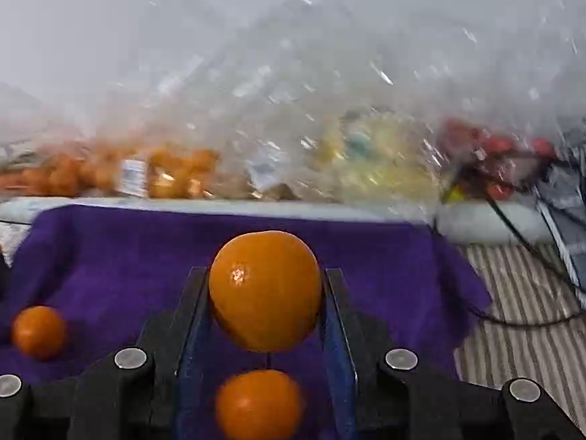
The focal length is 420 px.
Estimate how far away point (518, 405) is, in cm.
5.9
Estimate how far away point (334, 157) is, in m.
0.34
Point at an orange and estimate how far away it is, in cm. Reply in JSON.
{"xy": [263, 276], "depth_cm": 10.3}
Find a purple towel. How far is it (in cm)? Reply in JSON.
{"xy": [106, 267], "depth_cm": 33.9}
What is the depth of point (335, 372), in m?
0.08
